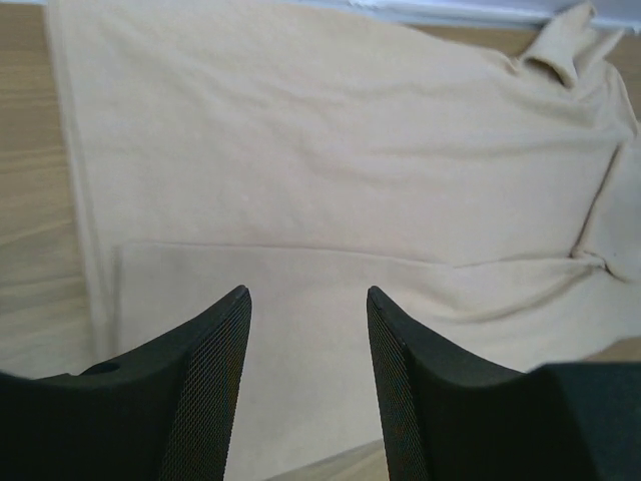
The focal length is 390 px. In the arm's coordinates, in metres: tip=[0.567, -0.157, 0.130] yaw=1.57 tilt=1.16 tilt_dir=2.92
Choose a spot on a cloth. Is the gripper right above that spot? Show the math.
Cloth: pixel (357, 147)
Where the gripper would land: (236, 311)
Gap right in the picture ≈ 0.086 m
Gap up in the picture ≈ 0.126 m
Picture right, in the arm's axes = (cos(yaw), sin(yaw)) = (cos(1.57), sin(1.57)) = (0.001, 1.000)
Picture up, in the arm's axes = (-sin(yaw), cos(yaw)) = (-1.000, 0.001)
Move = gap right × picture right + gap up × picture up = 0.086 × (0.001, 1.000) + 0.126 × (-1.000, 0.001) = (-0.126, 0.086) m
New position = tip + move = (0.567, -0.157) + (-0.126, 0.086) = (0.441, -0.071) m
Distance to move = √((-0.126)² + 0.086²) = 0.153 m
Lined up (within 0.02 m)? 0.153 ≥ 0.02, so no
